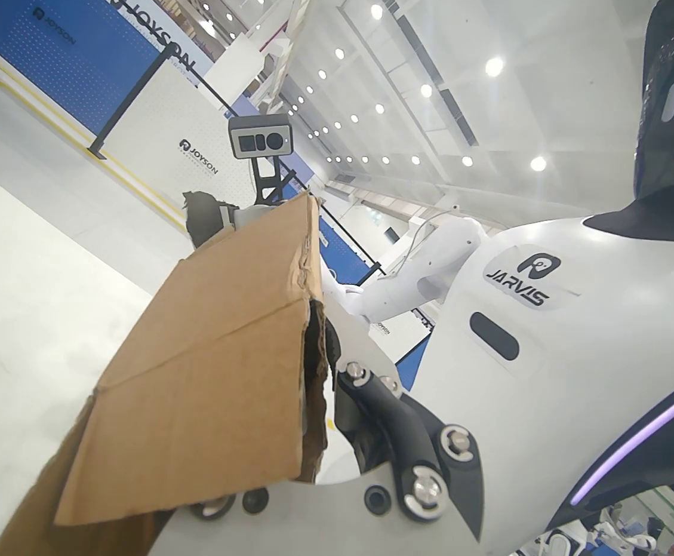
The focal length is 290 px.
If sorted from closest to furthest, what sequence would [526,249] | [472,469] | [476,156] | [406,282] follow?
[472,469]
[526,249]
[406,282]
[476,156]

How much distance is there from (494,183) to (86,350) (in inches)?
275.51

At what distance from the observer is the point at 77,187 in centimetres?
183.3

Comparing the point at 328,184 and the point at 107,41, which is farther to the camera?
the point at 328,184

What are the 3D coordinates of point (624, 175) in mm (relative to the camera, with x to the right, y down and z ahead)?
(4200, -1498, 4166)

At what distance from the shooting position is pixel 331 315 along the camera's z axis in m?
0.113

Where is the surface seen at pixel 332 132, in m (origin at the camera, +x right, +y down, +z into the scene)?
(-0.130, -3.819, 7.715)

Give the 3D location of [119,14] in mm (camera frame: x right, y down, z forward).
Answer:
(-1742, -2144, 2117)

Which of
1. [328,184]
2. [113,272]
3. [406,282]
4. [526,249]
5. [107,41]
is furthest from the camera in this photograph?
[328,184]

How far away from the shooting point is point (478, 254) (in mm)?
369

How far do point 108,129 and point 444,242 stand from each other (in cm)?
315.5

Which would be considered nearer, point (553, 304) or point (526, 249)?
point (553, 304)

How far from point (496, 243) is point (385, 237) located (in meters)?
7.071

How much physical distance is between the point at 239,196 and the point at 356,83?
509.3 cm

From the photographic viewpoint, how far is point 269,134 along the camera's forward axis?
30.4 centimetres

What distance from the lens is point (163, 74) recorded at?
235.1 centimetres

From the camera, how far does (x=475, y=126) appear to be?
5461 mm

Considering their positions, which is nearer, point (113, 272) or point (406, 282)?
point (406, 282)

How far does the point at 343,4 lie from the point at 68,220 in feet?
19.709

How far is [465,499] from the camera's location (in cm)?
5.9

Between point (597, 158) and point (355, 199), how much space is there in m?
4.596

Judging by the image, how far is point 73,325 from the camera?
417 millimetres

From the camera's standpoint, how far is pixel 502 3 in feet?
12.254
